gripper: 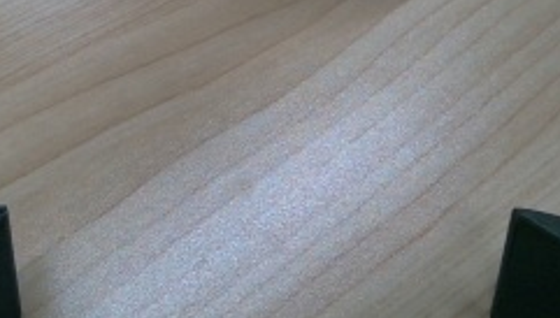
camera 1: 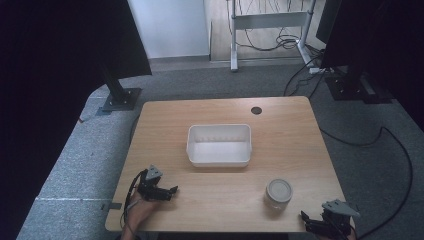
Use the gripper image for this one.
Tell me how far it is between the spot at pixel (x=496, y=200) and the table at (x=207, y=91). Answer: 2.8 in
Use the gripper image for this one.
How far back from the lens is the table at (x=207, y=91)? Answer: 4.9 in
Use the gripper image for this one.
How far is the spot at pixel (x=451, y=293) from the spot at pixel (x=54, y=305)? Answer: 3.1 in
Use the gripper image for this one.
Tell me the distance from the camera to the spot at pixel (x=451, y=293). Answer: 4.1 in
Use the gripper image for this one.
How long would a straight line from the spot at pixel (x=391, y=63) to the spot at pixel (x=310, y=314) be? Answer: 2.7 in
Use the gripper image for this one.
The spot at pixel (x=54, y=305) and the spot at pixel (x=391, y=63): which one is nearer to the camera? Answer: the spot at pixel (x=54, y=305)
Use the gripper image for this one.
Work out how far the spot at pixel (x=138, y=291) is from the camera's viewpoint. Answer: 3.8 in
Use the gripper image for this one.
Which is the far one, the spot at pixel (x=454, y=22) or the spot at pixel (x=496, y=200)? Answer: the spot at pixel (x=454, y=22)
